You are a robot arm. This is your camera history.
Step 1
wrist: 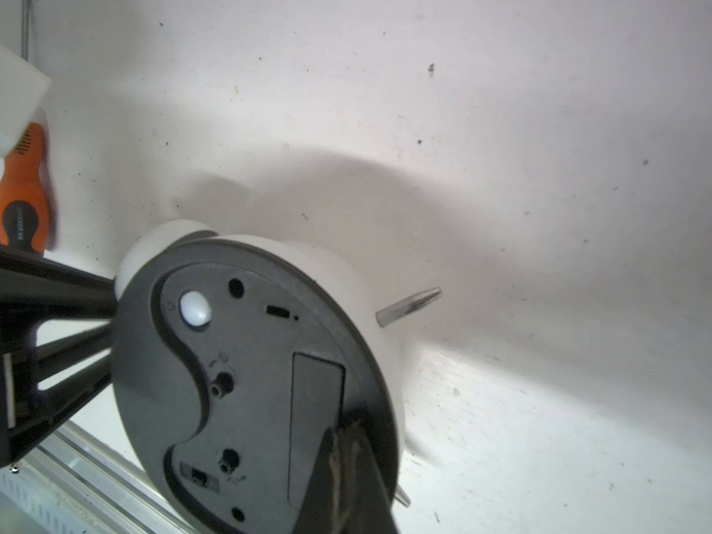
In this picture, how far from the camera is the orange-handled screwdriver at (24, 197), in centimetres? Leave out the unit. 17
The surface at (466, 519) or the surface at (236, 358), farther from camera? surface at (466, 519)
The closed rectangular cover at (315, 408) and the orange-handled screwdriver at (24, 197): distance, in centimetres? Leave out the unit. 22
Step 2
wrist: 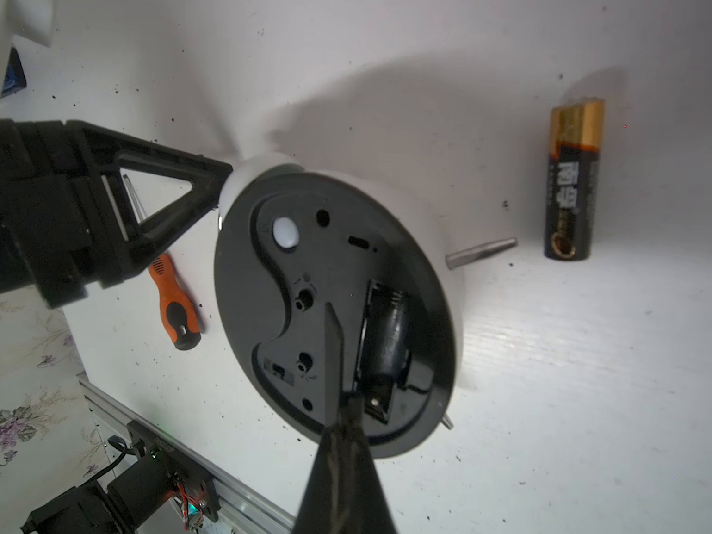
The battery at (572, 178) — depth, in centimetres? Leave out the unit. 11
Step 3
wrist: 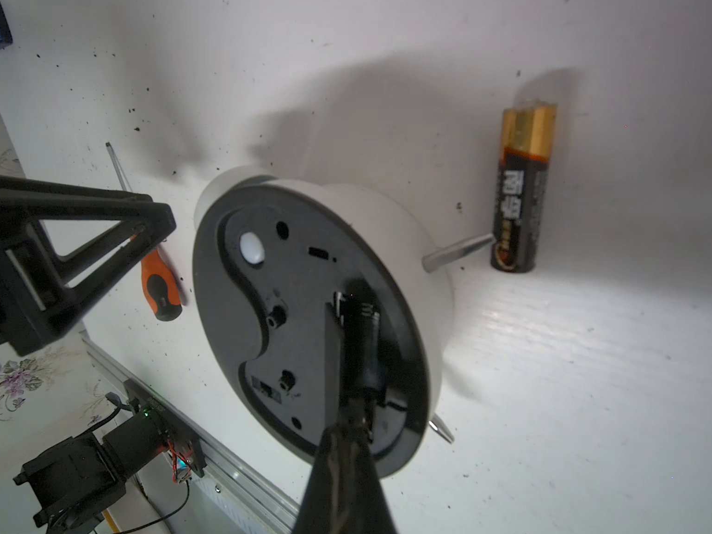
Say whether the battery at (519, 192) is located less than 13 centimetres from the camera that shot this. yes
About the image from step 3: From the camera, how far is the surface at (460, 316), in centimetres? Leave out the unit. 14
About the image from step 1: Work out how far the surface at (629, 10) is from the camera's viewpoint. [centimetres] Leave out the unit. 10
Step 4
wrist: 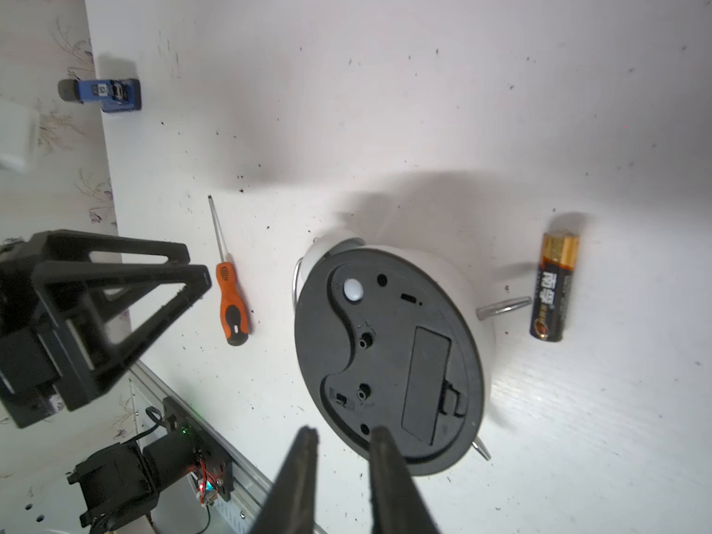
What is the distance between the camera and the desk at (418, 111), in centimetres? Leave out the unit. 19
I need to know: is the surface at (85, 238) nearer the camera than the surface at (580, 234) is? no
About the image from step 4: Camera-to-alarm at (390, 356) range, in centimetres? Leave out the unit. 16
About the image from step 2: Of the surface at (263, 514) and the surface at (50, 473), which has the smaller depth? surface at (263, 514)
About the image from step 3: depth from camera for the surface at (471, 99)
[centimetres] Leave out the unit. 11
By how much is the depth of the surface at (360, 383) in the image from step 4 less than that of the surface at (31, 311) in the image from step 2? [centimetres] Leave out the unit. 32
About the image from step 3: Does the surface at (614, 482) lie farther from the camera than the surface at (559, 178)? yes
